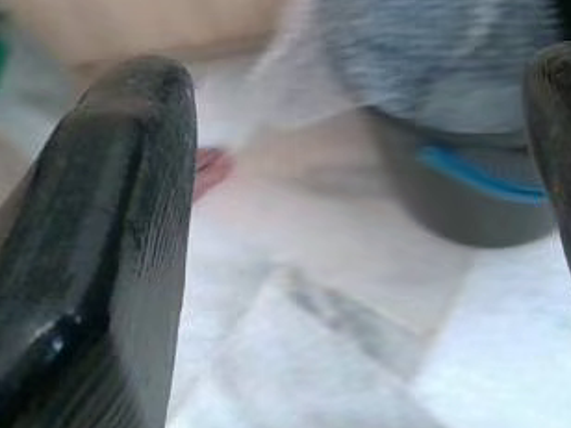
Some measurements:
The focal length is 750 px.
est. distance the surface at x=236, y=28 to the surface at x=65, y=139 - 838 millimetres
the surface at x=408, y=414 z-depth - 747 millimetres
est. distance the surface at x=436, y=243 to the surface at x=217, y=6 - 363 millimetres
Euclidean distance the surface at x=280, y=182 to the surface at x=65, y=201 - 832 millimetres
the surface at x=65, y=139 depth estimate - 70 millimetres
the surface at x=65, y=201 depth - 63 millimetres
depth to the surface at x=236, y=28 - 879 millimetres
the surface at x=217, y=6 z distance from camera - 845 millimetres
